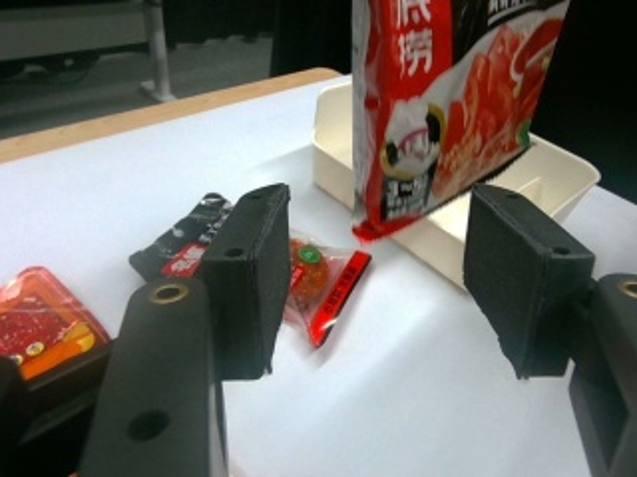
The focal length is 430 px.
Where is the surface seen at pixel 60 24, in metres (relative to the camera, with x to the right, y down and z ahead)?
(-0.885, -0.739, 1.554)

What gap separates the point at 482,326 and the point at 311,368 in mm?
140

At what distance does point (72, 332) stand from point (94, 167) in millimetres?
200

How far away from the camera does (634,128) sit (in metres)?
0.672

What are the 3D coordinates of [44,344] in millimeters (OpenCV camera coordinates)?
(-162, 63, 268)

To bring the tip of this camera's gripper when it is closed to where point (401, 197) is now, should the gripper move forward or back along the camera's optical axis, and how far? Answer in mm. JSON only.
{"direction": "forward", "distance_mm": 134}

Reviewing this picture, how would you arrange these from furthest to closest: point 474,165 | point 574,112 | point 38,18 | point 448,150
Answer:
point 38,18 > point 574,112 > point 474,165 > point 448,150

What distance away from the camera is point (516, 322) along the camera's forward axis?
8.4 centimetres

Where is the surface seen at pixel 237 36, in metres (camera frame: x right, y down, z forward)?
(-0.470, -1.194, 2.587)

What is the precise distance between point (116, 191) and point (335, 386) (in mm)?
264

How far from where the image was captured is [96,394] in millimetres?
70

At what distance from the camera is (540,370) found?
0.082 metres

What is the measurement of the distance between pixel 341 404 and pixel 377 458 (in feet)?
0.124

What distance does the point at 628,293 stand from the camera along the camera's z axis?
0.225 feet

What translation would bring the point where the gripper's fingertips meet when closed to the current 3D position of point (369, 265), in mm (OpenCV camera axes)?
(31, 27, 258)

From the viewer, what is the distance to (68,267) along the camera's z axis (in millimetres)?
327

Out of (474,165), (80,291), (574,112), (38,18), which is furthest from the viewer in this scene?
(38,18)

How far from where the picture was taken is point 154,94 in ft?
6.179

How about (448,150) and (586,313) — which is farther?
(448,150)

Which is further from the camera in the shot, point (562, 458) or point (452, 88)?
point (562, 458)

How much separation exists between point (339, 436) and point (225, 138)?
1.146 feet

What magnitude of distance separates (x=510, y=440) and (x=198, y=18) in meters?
2.542

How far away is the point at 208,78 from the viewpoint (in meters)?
2.143

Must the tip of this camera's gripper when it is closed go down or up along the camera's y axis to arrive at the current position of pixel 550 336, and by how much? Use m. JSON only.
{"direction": "down", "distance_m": 0.023}

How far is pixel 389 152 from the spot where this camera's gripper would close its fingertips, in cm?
12.2

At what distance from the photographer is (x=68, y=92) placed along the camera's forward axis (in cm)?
187.9

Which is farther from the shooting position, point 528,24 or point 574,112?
point 574,112
